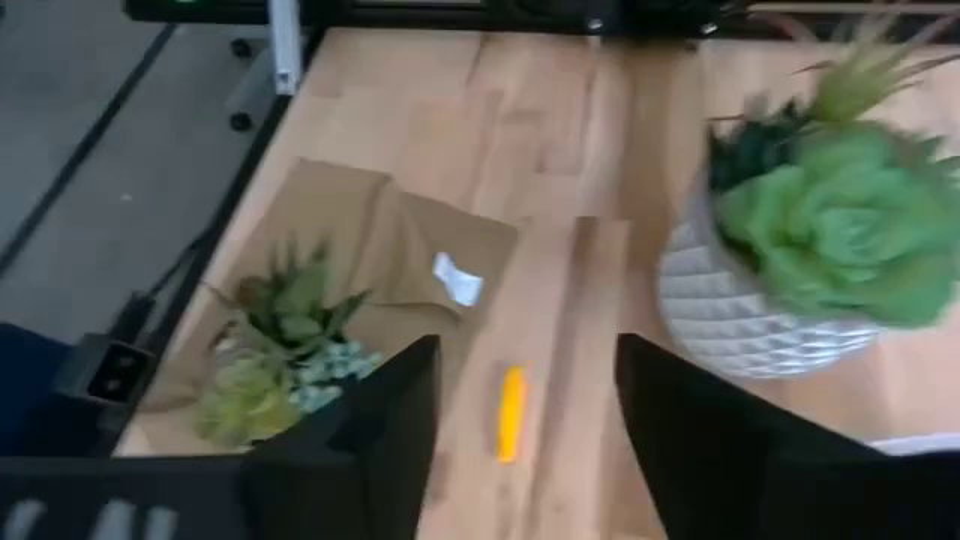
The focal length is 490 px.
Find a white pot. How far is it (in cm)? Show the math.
Position in the image: (735, 332)
Edges: (668, 246), (815, 370)
Apparent size = sqrt((815 - 668)^2 + (370 - 246)^2) = 192 px
True size ≈ 11.3 cm
Depth = focal length * true size / apparent size = 490 * 11.3 / 192 = 28.8 cm
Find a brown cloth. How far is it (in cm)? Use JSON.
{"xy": [387, 230], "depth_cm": 41.3}
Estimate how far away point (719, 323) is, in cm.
27.9
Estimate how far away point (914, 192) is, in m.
0.211
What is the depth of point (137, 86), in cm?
188.9
